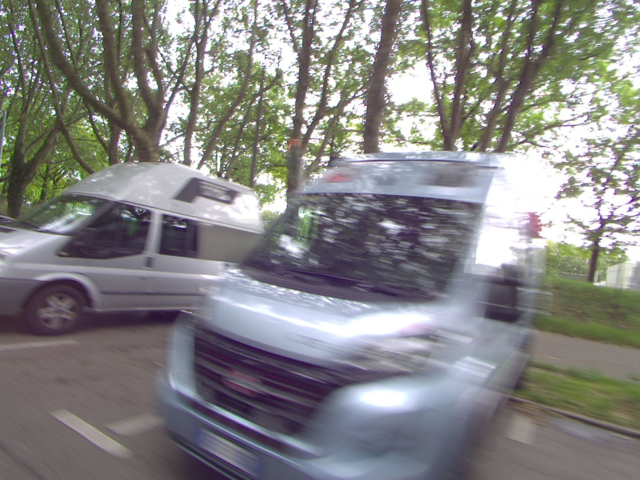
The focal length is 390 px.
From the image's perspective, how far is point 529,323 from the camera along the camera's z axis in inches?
91.4

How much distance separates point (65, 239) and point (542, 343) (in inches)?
380

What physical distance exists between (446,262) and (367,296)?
1536 mm

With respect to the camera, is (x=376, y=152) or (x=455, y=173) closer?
(x=455, y=173)

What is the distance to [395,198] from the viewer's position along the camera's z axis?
3.08 meters

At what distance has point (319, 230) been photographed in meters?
4.16

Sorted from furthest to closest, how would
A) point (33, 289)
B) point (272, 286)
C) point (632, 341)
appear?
point (632, 341) > point (33, 289) > point (272, 286)

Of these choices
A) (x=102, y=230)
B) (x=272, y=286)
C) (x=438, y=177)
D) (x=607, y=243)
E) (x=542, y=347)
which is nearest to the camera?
(x=272, y=286)

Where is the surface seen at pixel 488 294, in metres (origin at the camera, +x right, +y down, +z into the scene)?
(1.05, 0.32, 2.42)

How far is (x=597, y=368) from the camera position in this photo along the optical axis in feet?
22.4

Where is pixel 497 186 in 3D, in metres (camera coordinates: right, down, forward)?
(1.32, -0.38, 2.93)

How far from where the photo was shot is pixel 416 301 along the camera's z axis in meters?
2.26

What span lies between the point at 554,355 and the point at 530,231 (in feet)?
15.0

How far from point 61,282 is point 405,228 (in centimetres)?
493

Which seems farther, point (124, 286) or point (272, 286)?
point (124, 286)

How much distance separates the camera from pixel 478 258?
2.44 m

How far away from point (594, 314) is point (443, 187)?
13.4m

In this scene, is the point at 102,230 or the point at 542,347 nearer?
the point at 102,230

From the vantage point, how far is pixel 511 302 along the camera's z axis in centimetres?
236

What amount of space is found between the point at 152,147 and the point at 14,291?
7.21m

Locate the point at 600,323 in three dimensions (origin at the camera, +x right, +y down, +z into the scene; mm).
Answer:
(8081, 2315, 11132)

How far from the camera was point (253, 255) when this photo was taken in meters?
3.13

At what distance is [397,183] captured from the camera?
326 cm
